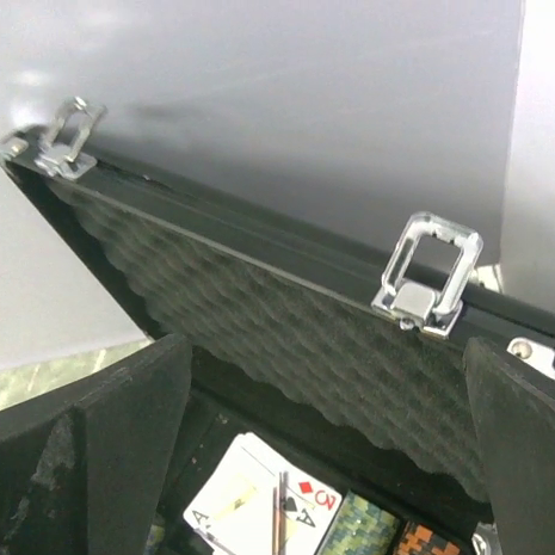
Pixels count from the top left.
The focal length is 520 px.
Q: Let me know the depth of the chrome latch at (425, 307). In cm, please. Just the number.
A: 17.0
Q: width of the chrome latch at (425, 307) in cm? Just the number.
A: 2.7
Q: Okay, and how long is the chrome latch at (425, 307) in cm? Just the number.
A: 3.9
